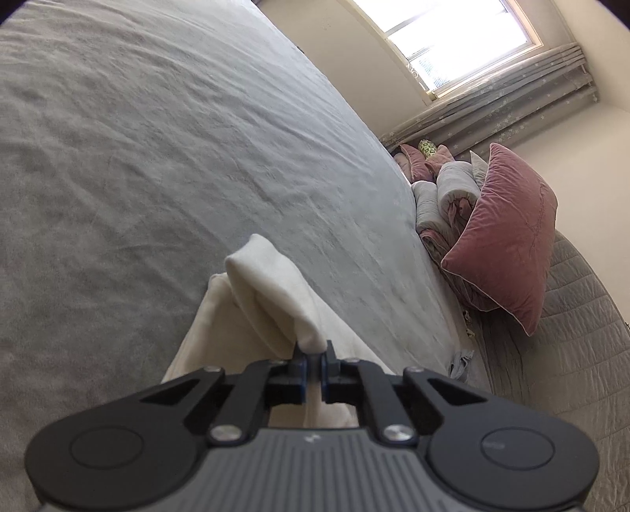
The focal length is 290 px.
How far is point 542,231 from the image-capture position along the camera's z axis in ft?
2.51

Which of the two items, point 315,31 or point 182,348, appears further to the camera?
point 315,31

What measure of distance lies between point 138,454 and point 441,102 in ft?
8.13

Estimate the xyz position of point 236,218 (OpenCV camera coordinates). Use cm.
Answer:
(-6.9, -5.3, 25.7)

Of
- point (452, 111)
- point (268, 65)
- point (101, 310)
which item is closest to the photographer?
point (101, 310)

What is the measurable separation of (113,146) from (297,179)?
0.872 feet

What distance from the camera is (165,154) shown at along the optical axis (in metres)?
0.22

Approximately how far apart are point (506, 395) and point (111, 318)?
108.9 cm

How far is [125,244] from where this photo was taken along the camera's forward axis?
15.8 cm

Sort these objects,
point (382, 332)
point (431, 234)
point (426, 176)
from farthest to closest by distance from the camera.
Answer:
point (426, 176) > point (431, 234) > point (382, 332)

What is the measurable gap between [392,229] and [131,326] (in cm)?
62.1

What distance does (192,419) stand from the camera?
0.07 meters

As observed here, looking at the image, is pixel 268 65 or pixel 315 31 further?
pixel 315 31

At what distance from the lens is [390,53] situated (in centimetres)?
176.5

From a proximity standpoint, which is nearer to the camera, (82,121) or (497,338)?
(82,121)

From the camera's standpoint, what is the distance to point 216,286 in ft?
0.62

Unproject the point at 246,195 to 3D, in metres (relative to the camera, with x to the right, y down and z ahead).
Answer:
(-0.067, -0.082, 0.285)

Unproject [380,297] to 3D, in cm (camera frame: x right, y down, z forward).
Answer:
(10.5, 3.2, 44.7)

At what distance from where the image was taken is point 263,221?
11.48 inches

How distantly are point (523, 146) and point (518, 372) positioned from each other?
6.867 ft

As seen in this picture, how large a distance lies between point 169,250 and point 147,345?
0.07 m

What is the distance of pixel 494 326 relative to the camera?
1.01 m

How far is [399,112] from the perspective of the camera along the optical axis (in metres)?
2.05
